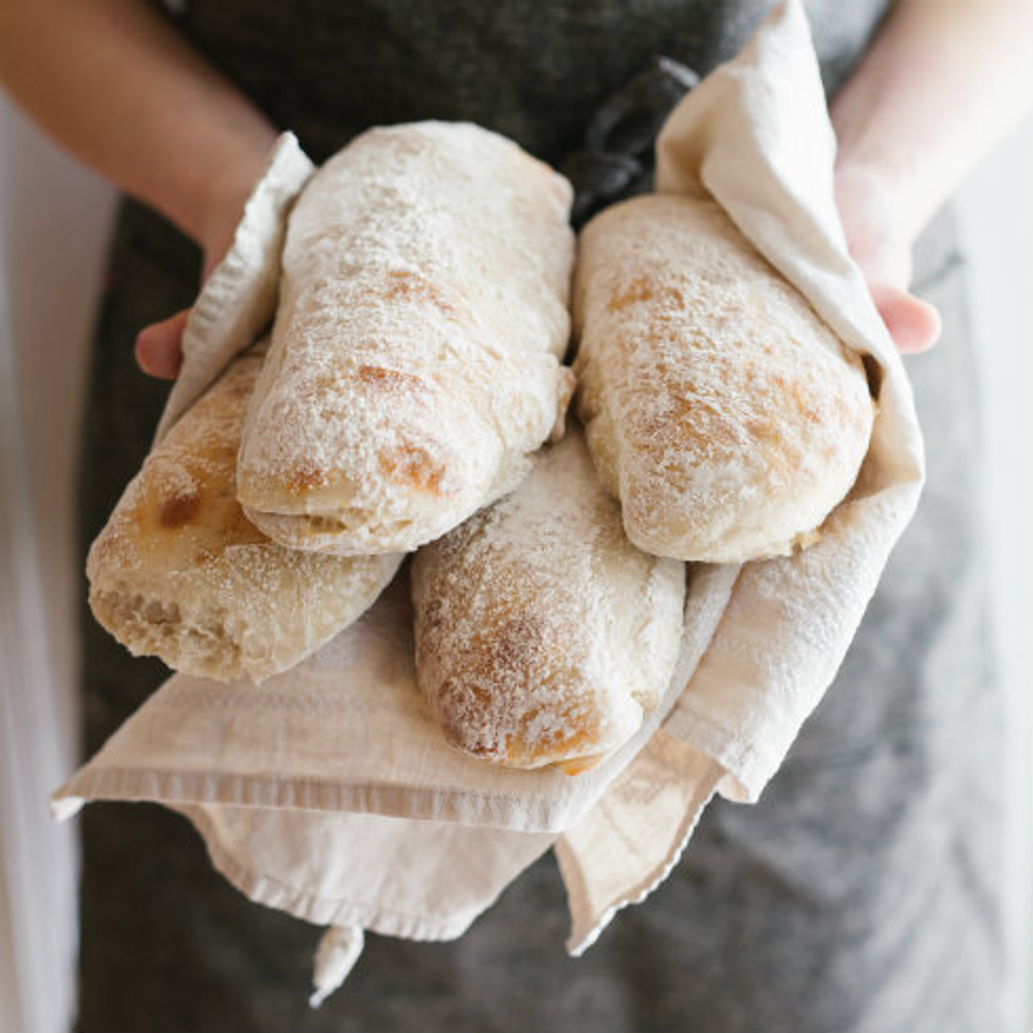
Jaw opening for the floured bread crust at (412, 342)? approximately 11.0 centimetres
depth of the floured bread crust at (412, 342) approximately 56.6 centimetres
